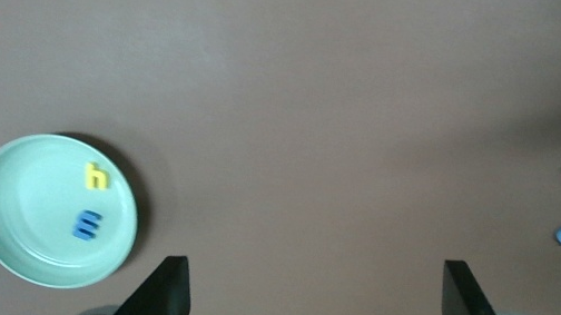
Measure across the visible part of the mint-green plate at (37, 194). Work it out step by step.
Actual span ≈ 19.7 cm
Edge pixels: (60, 136), (60, 287)
Apparent span = 287 - 136 = 151 px
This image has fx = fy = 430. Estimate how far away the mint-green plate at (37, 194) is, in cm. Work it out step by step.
Depth = focal length * actual span / apparent span = 430 * 19.7 / 151 = 56.1 cm
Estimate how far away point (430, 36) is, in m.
0.52
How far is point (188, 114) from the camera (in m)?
0.54
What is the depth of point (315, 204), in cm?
55.6
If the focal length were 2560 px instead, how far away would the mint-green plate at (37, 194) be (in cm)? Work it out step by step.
Depth = focal length * actual span / apparent span = 2560 * 19.7 / 151 = 334.0 cm
